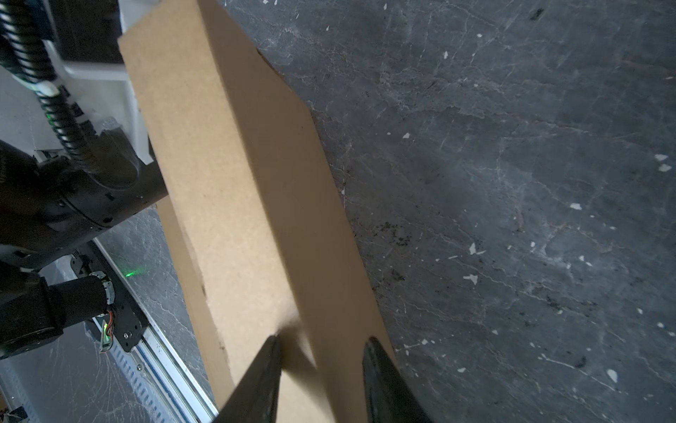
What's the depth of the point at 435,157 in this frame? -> The depth is 211 mm.
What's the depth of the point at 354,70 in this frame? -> The depth is 231 mm.
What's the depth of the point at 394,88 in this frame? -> The depth is 219 mm.
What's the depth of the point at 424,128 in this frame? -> The depth is 213 mm.
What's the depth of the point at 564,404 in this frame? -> The depth is 192 mm.
